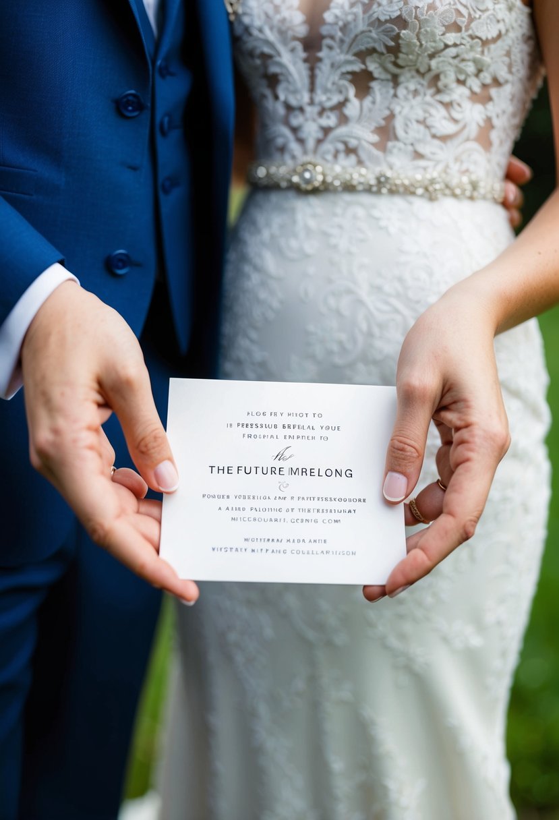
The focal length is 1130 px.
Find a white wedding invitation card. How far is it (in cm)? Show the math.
Location: (280, 482)
Edge pixels: (174, 458), (401, 509)
Size in the image = sqrt((401 - 174)^2 + (509 - 458)^2) = 233 px
True size: about 14.1 cm
Depth = focal length * true size / size in the image = 1130 * 14.1 / 233 = 68.4 cm
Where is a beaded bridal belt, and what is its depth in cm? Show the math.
Location: (369, 179)
Edge pixels: (247, 174), (502, 189)
Size in the image = sqrt((502 - 247)^2 + (189 - 174)^2) = 255 px
True size: about 20.2 cm
Depth = focal length * true size / size in the image = 1130 * 20.2 / 255 = 89.5 cm
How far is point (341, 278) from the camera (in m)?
0.877
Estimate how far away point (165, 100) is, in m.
0.826
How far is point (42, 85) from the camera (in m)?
0.768
